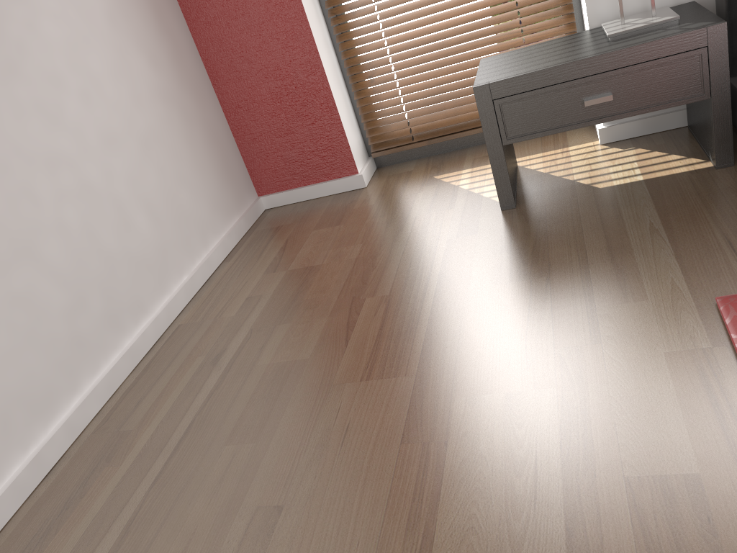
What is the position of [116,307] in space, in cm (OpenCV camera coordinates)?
(-77, 10, 196)

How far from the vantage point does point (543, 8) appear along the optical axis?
2451 mm

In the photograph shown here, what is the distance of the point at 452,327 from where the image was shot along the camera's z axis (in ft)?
5.31

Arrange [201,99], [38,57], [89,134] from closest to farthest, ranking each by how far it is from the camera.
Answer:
[38,57], [89,134], [201,99]

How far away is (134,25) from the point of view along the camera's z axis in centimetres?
227

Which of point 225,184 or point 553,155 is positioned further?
point 225,184

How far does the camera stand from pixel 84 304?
6.02ft

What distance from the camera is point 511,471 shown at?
1154mm

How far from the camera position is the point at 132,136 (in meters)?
2.16

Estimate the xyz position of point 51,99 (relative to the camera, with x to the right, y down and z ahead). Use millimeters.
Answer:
(-915, -510, 1842)

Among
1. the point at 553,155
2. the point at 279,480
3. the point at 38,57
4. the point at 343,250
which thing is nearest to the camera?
the point at 279,480

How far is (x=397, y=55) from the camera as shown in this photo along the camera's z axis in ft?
8.76

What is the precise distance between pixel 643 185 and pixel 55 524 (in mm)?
1852

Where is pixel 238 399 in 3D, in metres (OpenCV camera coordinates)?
(-0.33, 0.31, 1.63)

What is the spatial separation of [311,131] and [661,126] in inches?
53.8

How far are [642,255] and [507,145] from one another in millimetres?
703

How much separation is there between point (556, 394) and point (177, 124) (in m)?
1.78

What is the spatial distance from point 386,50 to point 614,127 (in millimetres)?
973

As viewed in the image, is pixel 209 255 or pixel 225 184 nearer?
pixel 209 255

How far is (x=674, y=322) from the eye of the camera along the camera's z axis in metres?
1.37

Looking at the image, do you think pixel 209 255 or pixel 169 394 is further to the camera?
pixel 209 255

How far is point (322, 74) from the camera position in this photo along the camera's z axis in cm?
259

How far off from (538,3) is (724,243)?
4.39 ft
